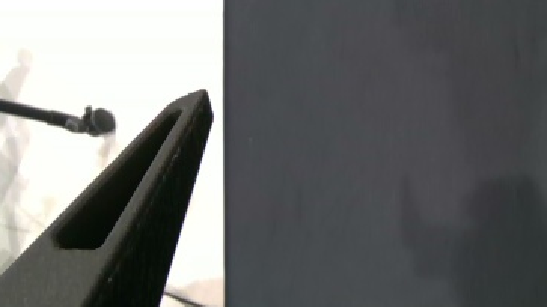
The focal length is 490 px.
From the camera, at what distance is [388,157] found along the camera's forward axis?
437 mm

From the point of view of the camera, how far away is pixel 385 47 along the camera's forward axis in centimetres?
43.9

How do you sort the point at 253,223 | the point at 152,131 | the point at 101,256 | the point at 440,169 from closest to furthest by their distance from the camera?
1. the point at 101,256
2. the point at 152,131
3. the point at 440,169
4. the point at 253,223

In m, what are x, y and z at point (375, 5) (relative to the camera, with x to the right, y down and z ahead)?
(0.096, -0.140, 0.444)

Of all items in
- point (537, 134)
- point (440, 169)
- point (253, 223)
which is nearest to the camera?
point (537, 134)

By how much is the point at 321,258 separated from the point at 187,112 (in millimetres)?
371

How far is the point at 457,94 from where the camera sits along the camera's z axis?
41.0 cm

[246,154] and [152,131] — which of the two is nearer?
[152,131]

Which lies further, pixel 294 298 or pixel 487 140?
pixel 294 298

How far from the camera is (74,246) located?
8.7 centimetres

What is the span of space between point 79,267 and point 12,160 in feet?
5.175

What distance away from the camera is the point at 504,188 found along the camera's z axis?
39.2cm

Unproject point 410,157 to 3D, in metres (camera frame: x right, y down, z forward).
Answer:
(0.124, 0.004, 0.428)

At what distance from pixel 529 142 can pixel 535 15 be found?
109 millimetres

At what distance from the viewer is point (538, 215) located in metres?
0.380

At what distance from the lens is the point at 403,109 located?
1.414 feet

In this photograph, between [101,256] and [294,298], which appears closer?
[101,256]

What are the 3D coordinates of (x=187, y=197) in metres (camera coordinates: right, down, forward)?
(-0.018, 0.009, 0.112)

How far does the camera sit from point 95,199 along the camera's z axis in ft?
0.303

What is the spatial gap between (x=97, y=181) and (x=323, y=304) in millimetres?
398

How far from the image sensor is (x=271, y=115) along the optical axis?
19.22 inches

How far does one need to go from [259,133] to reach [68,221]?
408mm

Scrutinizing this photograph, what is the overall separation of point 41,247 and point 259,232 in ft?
1.355
